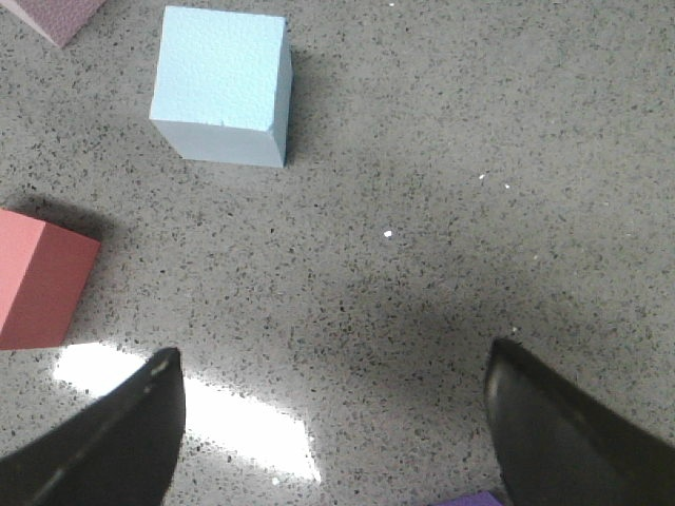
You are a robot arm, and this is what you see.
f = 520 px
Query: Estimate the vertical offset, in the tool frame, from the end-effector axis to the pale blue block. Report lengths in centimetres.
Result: up 4.7 centimeters
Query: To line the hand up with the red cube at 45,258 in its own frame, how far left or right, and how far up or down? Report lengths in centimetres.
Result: left 14.1 centimeters, down 2.5 centimeters
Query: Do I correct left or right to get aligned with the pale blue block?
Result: left
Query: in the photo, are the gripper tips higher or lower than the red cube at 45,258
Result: lower
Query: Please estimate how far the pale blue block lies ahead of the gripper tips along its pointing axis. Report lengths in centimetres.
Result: roughly 15.7 centimeters
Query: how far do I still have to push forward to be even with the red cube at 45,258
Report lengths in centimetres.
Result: roughly 13.2 centimeters
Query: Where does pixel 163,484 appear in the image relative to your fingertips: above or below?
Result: below
